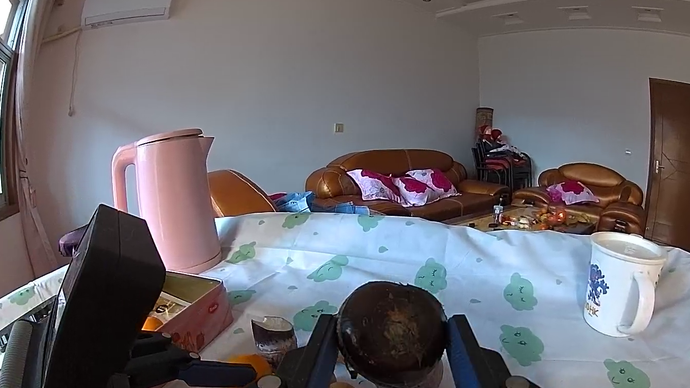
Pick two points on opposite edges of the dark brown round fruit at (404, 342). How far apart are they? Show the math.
Real span ~ 3.9 cm
Edges: (336, 335), (445, 347)
Apparent span = sqrt((445 - 336)**2 + (347 - 335)**2) = 110 px
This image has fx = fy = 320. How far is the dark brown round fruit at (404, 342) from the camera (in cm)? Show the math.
Depth = focal length * real span / apparent span = 320 * 3.9 / 110 = 11.3 cm
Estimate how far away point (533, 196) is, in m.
3.16
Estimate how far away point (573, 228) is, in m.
1.90
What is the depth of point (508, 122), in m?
4.12
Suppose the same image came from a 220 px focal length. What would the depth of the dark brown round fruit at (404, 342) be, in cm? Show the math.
Depth = focal length * real span / apparent span = 220 * 3.9 / 110 = 7.8 cm
